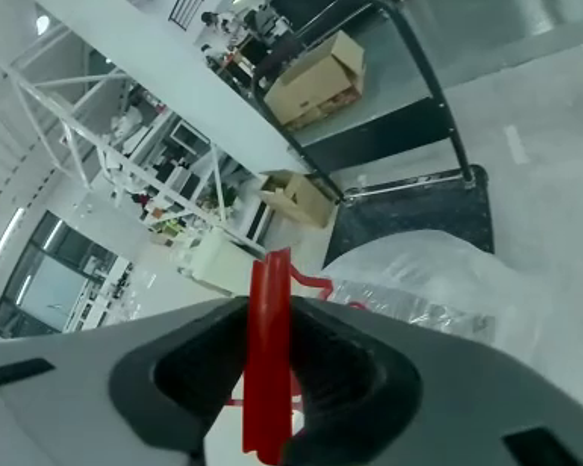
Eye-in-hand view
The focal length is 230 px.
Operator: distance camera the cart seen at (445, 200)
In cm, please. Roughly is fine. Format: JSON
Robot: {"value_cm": 70}
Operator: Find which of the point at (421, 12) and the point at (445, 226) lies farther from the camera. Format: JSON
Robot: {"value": "point at (421, 12)"}
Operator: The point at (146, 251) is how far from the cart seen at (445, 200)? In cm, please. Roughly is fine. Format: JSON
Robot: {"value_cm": 565}
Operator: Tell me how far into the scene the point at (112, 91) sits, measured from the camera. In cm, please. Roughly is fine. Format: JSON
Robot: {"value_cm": 105}
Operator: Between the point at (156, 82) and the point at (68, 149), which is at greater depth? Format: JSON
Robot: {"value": "point at (68, 149)"}
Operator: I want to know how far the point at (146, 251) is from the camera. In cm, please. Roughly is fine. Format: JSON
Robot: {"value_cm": 478}
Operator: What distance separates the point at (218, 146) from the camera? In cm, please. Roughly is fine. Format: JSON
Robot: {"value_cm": 131}
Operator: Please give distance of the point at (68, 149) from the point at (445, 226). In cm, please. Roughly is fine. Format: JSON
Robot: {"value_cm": 319}
